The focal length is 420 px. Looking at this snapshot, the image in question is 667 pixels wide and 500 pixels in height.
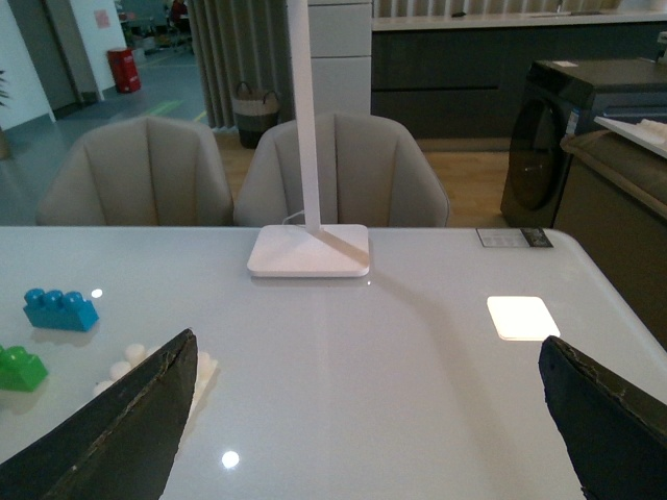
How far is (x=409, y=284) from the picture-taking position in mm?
728

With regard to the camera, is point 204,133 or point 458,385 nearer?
point 458,385

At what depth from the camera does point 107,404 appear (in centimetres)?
7.3

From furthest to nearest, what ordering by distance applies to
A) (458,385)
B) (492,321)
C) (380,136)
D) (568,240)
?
(380,136) → (568,240) → (492,321) → (458,385)

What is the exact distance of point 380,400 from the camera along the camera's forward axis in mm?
522

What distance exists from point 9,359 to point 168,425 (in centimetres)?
57.4

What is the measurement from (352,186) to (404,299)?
1.430ft

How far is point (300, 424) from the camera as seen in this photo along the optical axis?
19.46 inches

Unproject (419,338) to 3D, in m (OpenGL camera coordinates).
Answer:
(0.127, -0.123, -0.613)

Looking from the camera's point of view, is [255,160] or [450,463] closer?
[450,463]

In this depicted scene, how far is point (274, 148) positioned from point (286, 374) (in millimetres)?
630

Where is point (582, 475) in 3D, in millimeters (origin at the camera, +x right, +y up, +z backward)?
(52, -46, -86)

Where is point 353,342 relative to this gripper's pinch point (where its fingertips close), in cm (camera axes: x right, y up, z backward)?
(2.2, -10.6, -50.9)

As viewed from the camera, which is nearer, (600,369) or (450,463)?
(600,369)

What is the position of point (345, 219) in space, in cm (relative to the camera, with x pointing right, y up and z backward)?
(3.1, 9.3, -108.7)

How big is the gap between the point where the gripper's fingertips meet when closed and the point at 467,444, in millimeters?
438

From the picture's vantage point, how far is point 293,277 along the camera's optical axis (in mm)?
750

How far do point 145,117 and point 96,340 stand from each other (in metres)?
0.68

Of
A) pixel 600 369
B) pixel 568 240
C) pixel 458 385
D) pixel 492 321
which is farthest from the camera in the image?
pixel 568 240

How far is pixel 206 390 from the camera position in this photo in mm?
533

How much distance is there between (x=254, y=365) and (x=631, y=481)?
0.53m

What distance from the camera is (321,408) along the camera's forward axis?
0.51 metres

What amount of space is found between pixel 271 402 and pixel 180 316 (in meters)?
0.23

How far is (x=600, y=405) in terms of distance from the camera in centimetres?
7.9

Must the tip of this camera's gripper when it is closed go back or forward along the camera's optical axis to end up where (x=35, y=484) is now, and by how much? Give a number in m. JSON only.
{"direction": "back", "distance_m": 0.043}

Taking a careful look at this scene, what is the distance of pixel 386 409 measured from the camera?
1.672 feet

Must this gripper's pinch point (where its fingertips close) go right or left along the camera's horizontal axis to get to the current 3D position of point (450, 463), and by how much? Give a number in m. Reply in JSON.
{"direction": "right", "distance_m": 0.120}
